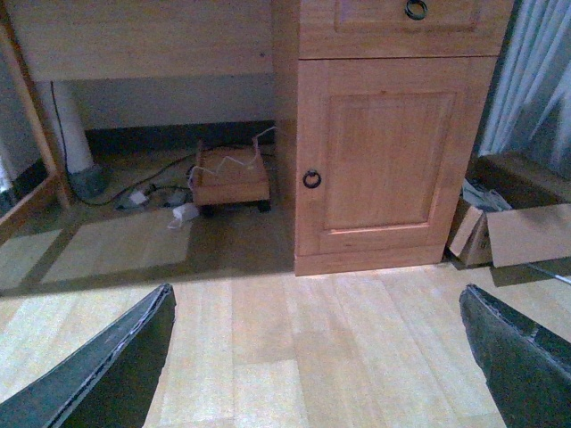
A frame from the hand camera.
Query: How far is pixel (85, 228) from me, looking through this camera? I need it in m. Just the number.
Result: 1.156
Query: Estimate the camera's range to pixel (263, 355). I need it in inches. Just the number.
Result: 28.5
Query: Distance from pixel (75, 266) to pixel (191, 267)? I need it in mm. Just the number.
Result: 333
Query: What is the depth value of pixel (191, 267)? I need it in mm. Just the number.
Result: 976
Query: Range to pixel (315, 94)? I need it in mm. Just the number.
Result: 709
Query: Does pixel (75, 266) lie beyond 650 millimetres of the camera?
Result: yes
